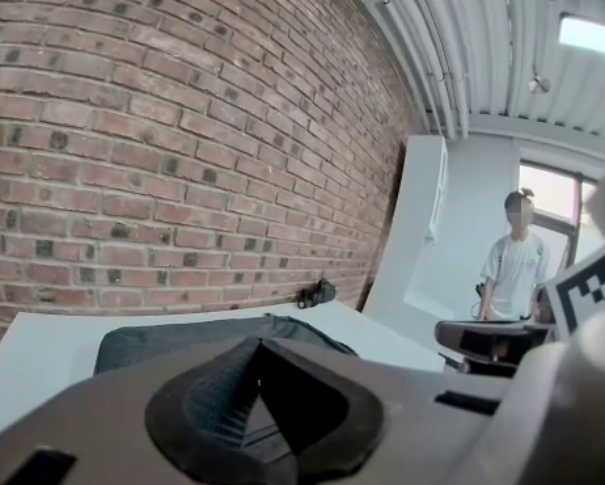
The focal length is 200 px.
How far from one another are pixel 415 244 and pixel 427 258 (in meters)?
0.736

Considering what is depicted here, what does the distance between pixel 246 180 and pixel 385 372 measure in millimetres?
570

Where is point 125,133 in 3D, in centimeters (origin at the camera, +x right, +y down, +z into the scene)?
(-36.4, -24.2, 28.1)

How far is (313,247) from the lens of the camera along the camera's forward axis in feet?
2.914

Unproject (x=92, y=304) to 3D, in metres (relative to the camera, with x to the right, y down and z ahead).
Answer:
(-0.495, 0.159, 0.299)

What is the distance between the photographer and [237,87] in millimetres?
444

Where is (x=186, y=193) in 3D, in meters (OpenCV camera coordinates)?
(-0.283, -0.125, 0.428)

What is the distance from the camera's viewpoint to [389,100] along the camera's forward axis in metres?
1.167

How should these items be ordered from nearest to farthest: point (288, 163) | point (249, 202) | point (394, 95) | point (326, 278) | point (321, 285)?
point (249, 202)
point (288, 163)
point (321, 285)
point (326, 278)
point (394, 95)

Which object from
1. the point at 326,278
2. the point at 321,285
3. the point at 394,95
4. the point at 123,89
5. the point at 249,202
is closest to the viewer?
the point at 123,89

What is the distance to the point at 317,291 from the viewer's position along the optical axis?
0.885 metres

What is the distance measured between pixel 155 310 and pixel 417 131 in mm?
2395

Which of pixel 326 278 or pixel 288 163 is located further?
pixel 326 278

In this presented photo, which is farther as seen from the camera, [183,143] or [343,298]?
[343,298]

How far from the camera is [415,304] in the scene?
51.22 inches

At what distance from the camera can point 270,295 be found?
0.763 m

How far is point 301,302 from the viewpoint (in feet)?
2.601

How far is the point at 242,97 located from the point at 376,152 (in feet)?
2.984

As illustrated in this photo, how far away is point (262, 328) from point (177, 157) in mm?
444

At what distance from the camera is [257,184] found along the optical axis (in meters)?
0.581

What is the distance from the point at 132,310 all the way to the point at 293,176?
26.03 inches

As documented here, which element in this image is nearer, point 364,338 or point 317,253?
point 364,338

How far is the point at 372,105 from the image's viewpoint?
3.281 ft
